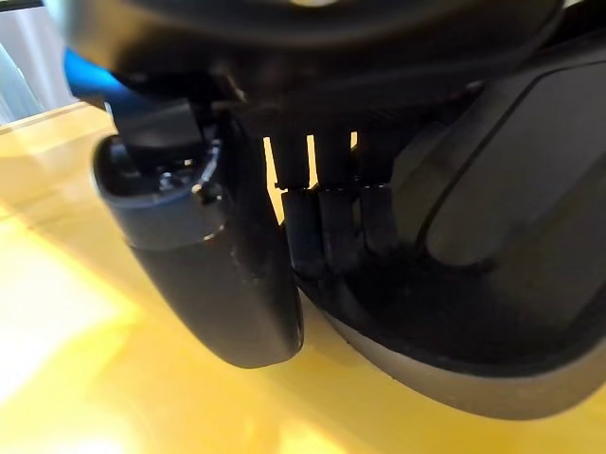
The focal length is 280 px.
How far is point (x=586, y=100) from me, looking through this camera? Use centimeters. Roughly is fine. From the viewpoint of this photo, point (x=586, y=100) is 11 cm away.
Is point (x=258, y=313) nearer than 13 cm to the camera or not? yes
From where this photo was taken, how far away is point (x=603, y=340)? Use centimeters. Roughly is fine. Looking through the camera, point (x=603, y=340) is about 6 cm away.
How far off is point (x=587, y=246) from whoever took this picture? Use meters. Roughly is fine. The range from the camera to point (x=587, y=246) is 0.09 m.
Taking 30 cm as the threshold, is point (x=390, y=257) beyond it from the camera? no
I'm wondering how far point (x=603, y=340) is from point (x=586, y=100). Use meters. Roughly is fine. Point (x=603, y=340) lies at a distance from point (x=586, y=100) of about 0.10 m.
